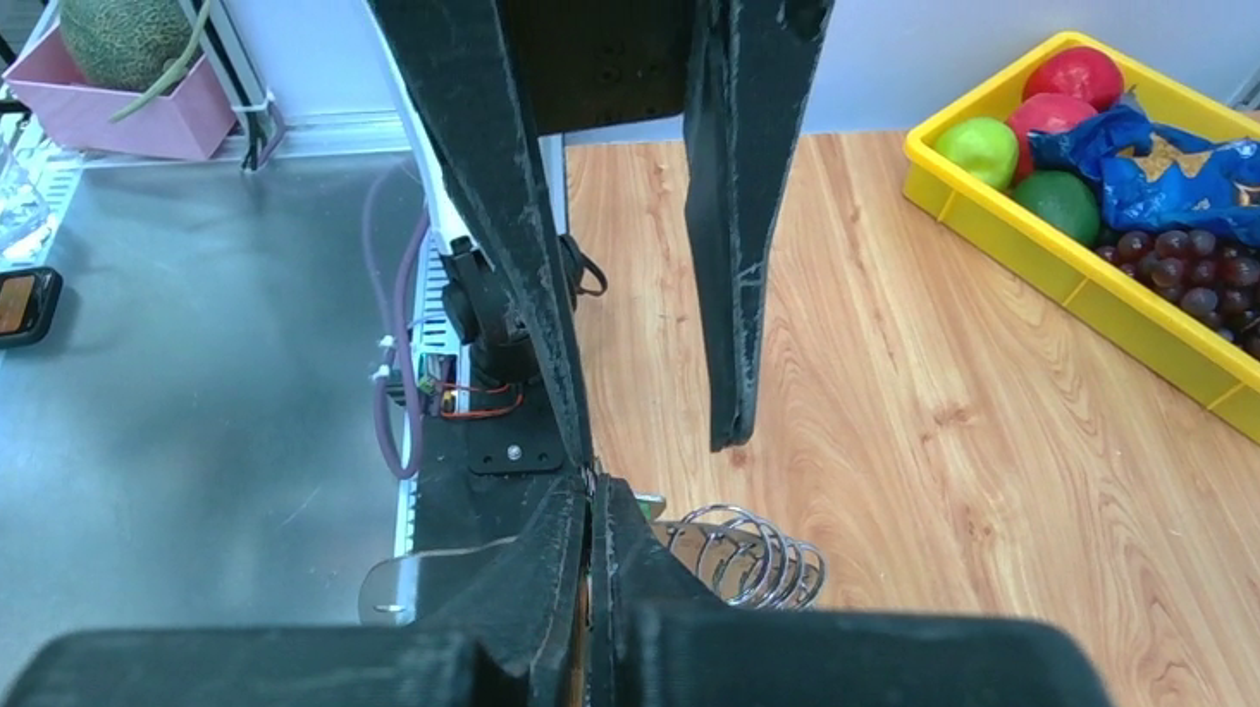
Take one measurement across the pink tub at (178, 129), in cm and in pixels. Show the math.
Actual size ≈ 20.7 cm
Edge pixels: (4, 74), (233, 124)
Apparent size = √((233 − 4)² + (124 − 74)²) = 234 px
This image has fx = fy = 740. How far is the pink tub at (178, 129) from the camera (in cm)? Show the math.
Distance = focal length × actual size / apparent size = 740 × 20.7 / 234 = 65.5 cm
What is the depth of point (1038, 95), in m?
0.631
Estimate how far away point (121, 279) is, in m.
0.638
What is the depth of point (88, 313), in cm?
62.0
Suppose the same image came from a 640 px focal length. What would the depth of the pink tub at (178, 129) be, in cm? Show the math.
Distance = focal length × actual size / apparent size = 640 × 20.7 / 234 = 56.6 cm
